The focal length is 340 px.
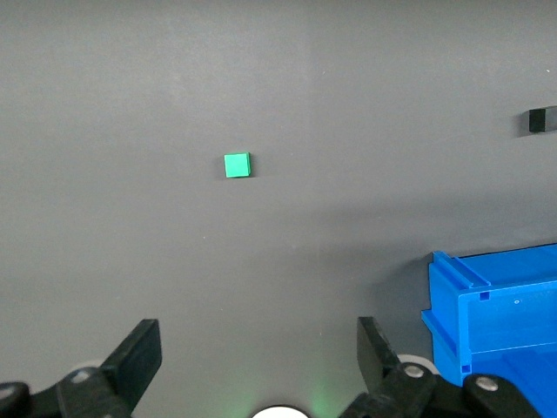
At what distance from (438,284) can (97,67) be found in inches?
25.79

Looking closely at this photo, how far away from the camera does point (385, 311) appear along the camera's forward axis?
63.1 centimetres

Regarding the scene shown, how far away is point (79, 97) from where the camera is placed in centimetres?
53.9

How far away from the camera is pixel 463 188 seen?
56.9cm

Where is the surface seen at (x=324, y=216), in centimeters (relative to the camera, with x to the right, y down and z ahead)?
(7.4, 0.6, 58.5)

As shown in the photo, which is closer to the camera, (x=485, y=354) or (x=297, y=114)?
(x=297, y=114)

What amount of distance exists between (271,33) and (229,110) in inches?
5.19

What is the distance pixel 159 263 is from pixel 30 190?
0.253 meters

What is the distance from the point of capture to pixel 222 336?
65.0cm

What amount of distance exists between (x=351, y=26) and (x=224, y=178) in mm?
308

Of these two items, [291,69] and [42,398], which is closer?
[42,398]

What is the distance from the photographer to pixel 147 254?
609 millimetres

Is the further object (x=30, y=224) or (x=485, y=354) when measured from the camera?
(x=485, y=354)

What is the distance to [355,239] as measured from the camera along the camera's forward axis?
0.595 metres

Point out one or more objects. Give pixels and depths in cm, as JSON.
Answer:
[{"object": "green cube", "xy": [236, 165], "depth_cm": 53.2}, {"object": "black cube", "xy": [542, 118], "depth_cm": 52.9}]

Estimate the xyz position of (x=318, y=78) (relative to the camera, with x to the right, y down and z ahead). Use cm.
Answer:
(5.8, -21.0, 52.7)

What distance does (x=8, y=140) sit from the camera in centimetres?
55.9

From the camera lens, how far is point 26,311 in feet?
2.107
